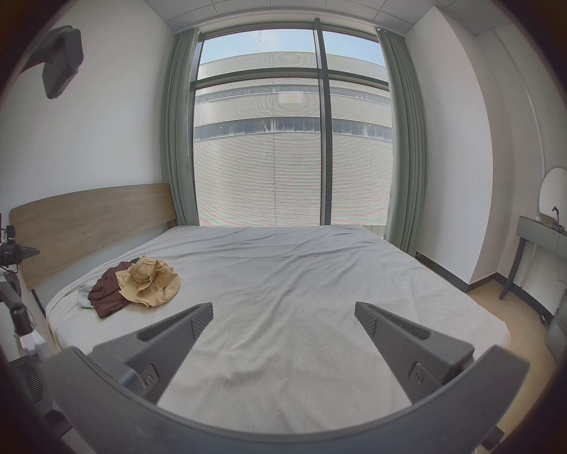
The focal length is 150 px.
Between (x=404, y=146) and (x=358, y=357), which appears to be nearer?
(x=358, y=357)

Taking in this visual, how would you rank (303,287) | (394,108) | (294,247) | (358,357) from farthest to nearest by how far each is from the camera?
(394,108) > (294,247) > (303,287) > (358,357)

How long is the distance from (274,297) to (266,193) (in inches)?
47.90

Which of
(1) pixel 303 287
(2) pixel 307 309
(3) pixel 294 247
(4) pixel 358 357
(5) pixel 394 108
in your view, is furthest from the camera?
(5) pixel 394 108

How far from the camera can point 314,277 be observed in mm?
631

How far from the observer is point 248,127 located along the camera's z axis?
4.574 feet

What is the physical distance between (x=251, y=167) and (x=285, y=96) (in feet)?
2.83

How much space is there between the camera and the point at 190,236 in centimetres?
115.6

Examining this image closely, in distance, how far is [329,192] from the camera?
1434mm

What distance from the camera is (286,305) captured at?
474 millimetres

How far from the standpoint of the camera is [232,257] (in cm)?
82.4

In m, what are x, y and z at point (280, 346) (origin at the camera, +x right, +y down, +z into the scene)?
(-0.007, 0.302, 0.328)

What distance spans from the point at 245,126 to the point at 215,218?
103.7 centimetres

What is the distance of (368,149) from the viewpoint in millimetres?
1346

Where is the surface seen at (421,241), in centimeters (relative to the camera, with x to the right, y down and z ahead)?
(155.9, 16.1, 134.4)

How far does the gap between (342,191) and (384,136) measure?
0.81m

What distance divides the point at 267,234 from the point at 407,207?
1465mm

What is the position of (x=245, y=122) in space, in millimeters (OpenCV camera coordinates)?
(-388, -1086, 1378)

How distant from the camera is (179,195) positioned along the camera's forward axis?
1394 mm

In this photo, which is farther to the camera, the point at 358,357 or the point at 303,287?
the point at 303,287

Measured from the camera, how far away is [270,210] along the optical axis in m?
1.61

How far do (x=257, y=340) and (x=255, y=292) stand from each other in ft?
0.70

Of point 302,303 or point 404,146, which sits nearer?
point 302,303
